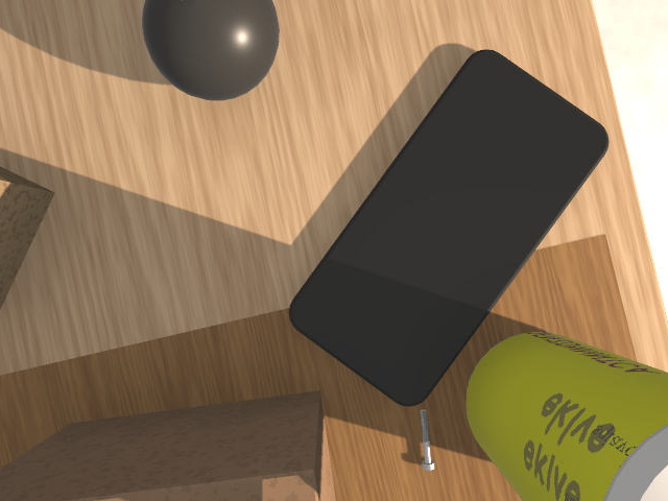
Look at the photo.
The distance from the camera to the bolt at (427, 461) is 0.232 metres.
Between the spot at pixel (398, 210) and the spot at pixel (123, 469), the one more in the foreground is the spot at pixel (123, 469).
Given the phone at (448, 227) and the spot at pixel (619, 375), the farther one from the lens is the phone at (448, 227).
In terms of distance to the camera, between the can at (606, 426) and the ball at (212, 44) the larger belongs to the ball.
The actual distance between the ball at (212, 44) and the bolt at (427, 461) is close to 0.202 metres.
The z-distance from the camera to the spot at pixel (101, 361) is 0.235 metres.
